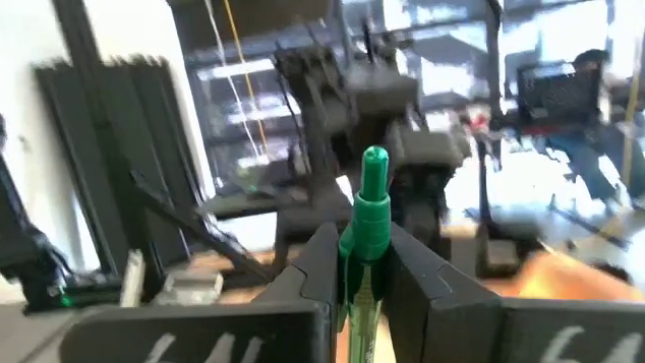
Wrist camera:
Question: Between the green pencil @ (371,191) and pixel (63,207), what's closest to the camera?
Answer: Should be the green pencil @ (371,191).

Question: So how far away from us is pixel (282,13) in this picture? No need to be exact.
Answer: 325 cm or so.

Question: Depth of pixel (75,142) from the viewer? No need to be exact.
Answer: It's roughly 257 cm from the lens.

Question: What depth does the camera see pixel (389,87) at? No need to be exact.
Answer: Around 27 cm.

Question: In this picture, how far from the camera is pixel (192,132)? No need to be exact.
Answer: Pixel (192,132) sits about 355 cm away.

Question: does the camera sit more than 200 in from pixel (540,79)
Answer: no

